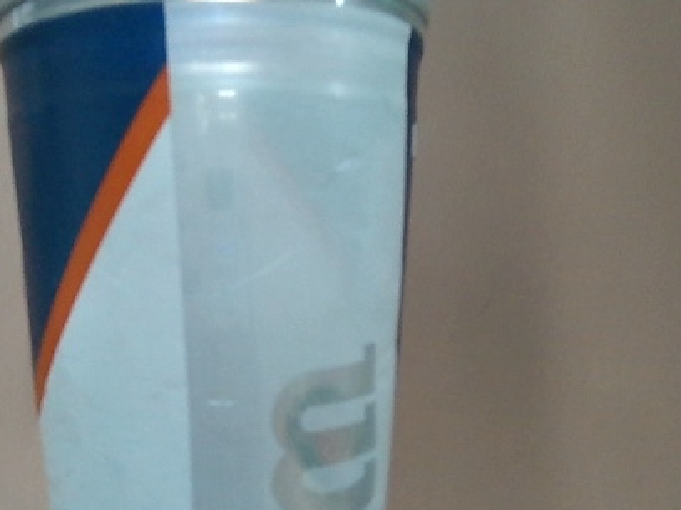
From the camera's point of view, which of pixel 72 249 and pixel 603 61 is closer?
pixel 72 249

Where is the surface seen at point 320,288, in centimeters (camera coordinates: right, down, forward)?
(-0.3, 0.5, 9.4)

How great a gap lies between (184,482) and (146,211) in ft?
0.128

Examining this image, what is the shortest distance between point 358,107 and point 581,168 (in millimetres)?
249

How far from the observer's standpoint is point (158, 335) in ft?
0.288

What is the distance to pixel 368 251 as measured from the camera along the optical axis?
0.328 ft

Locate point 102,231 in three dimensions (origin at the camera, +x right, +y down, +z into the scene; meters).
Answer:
(-0.033, -0.003, 0.087)

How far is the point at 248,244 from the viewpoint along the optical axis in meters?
0.089

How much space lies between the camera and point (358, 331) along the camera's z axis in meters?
0.099

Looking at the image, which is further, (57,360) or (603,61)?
(603,61)

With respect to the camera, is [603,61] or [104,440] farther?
[603,61]

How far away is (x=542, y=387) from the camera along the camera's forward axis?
0.288 metres

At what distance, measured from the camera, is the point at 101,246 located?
0.087 metres

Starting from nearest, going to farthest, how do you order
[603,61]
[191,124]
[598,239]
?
[191,124] → [598,239] → [603,61]

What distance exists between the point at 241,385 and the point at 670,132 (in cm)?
30.9

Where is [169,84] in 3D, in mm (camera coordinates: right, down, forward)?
(-22, -22, 84)

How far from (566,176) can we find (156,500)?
270 mm

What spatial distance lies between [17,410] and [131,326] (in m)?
0.181

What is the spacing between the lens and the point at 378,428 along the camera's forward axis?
0.106 metres

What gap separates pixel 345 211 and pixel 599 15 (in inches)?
11.71

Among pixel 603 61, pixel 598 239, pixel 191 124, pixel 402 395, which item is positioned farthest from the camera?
pixel 603 61

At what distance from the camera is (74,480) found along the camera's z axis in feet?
0.304

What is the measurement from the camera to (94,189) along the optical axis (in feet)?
0.284
